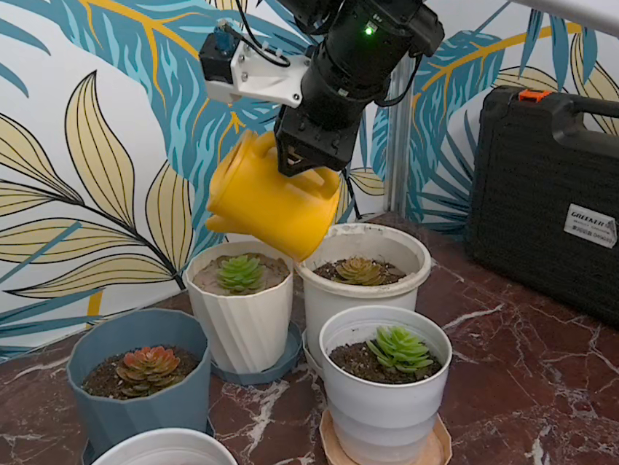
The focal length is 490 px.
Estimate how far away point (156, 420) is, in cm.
43.4
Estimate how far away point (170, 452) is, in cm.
39.3
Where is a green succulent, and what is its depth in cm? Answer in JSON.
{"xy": [399, 350], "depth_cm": 49.2}
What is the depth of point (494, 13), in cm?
85.5
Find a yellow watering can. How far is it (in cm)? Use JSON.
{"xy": [277, 208], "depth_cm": 50.2}
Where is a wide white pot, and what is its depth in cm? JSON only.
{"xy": [243, 320], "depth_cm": 57.1}
